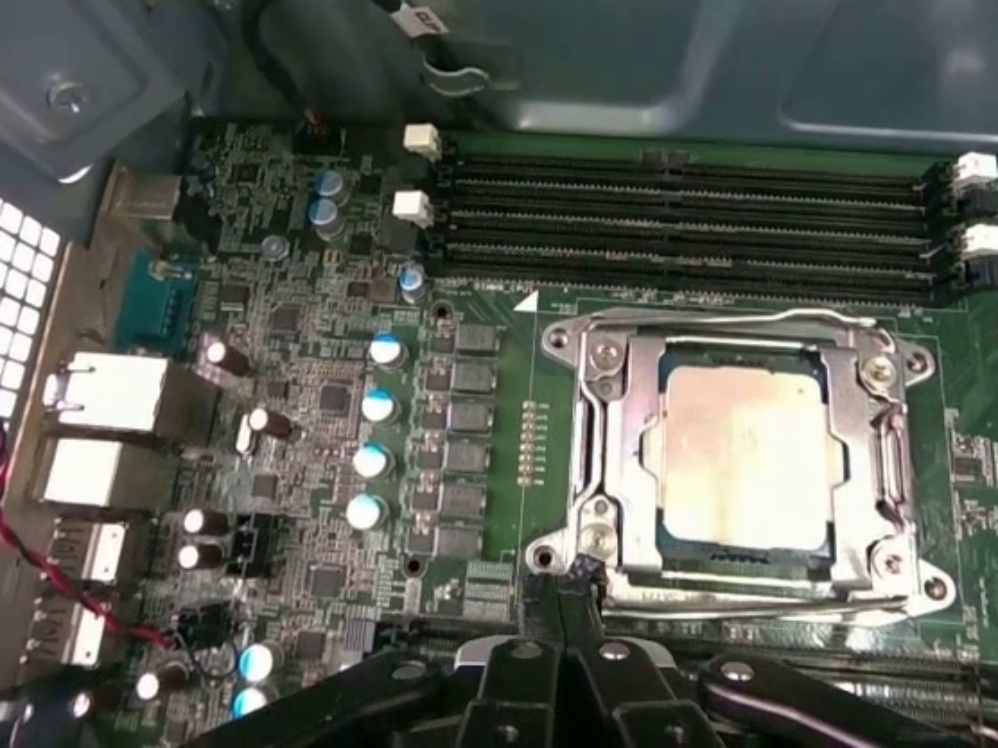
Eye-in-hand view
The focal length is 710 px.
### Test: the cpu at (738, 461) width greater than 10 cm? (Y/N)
N

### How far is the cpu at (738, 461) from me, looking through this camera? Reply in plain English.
The range from the camera to the cpu at (738, 461) is 6.8 in.

